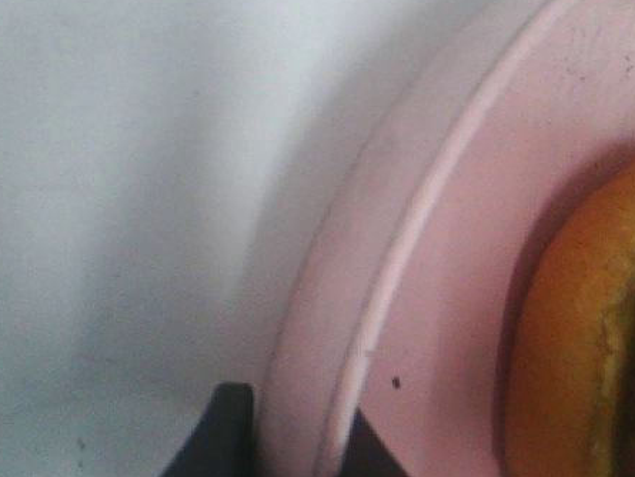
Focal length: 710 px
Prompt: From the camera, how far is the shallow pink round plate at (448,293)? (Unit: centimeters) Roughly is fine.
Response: I'd say 13 cm.

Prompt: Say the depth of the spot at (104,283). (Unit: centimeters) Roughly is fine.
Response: The depth is 10 cm.

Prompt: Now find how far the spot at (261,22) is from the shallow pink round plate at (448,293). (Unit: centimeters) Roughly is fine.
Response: It comes to 6 cm.

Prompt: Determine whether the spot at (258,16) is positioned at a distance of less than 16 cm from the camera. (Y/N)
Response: Y

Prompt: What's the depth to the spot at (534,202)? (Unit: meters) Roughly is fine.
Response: Close to 0.14 m.

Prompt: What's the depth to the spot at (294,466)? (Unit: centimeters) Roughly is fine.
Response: It's roughly 9 cm from the lens.

